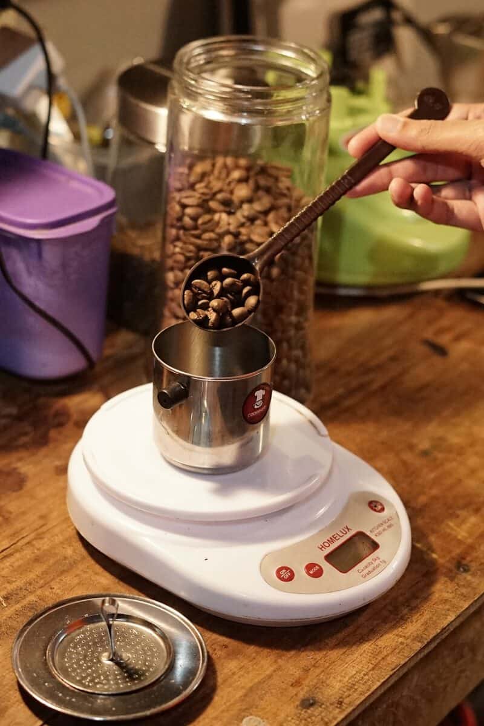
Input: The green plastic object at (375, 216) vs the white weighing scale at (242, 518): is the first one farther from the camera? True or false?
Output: True.
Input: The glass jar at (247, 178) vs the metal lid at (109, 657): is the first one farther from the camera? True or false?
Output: True.
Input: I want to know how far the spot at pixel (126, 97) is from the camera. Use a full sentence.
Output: From the viewpoint of this photo, the spot at pixel (126, 97) is 98 centimetres away.
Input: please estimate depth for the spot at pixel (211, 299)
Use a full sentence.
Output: The spot at pixel (211, 299) appears at a camera distance of 80 centimetres.
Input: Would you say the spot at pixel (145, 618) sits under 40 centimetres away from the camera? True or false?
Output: False.
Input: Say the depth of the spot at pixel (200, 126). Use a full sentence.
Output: The spot at pixel (200, 126) sits 89 centimetres from the camera.
